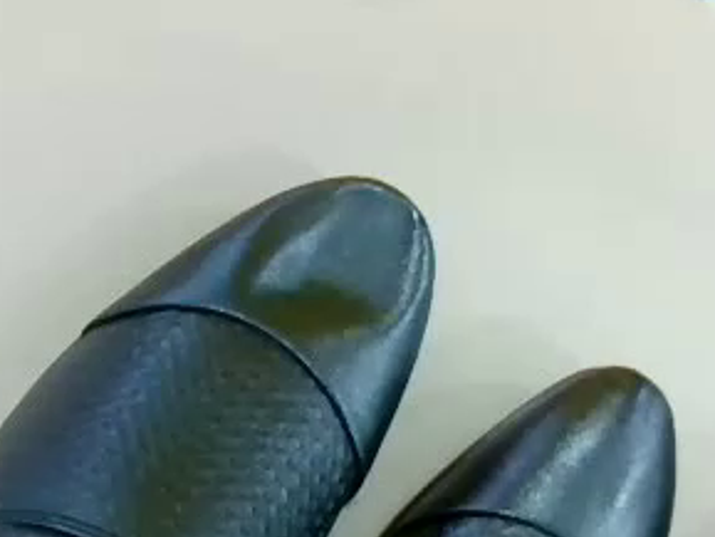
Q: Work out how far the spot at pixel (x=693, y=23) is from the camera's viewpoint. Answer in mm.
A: 351 millimetres.
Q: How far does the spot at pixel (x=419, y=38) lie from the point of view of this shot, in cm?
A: 31.5 centimetres.
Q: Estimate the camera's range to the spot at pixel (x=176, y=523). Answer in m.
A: 0.186 metres.
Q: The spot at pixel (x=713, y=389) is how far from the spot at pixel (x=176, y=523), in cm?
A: 20.4 centimetres.
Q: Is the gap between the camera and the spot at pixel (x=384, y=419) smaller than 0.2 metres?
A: No.
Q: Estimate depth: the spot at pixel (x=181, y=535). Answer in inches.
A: 7.3 inches.
